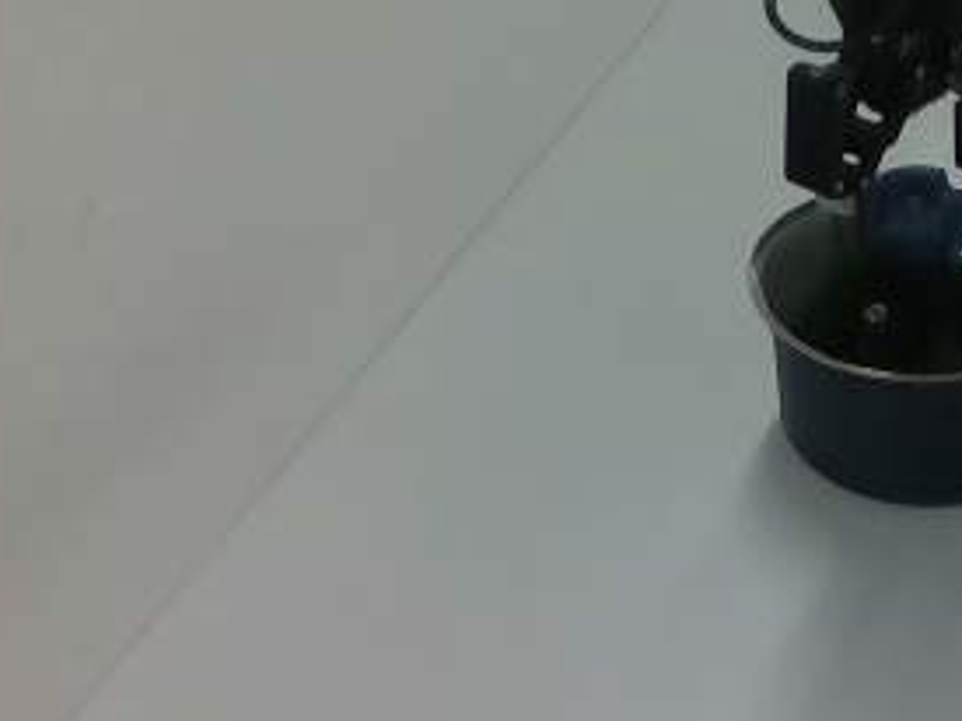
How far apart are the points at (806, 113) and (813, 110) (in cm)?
0.7
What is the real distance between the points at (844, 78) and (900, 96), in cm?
3.0
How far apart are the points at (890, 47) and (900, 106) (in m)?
0.029
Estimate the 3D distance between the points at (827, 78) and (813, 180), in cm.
5.1
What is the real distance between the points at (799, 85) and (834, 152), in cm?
3.4
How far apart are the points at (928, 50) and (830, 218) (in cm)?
9.0
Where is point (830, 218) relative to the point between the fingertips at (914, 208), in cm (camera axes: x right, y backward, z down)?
-4.2, 4.4, 0.6
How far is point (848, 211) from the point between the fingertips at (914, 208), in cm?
6.1
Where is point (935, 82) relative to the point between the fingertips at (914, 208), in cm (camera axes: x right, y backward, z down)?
0.7, 4.3, -5.7
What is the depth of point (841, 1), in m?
0.948
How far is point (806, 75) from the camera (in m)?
0.942
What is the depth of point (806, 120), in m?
0.953
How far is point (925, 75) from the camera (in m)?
0.969
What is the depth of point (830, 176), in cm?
95.6
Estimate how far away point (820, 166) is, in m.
0.952
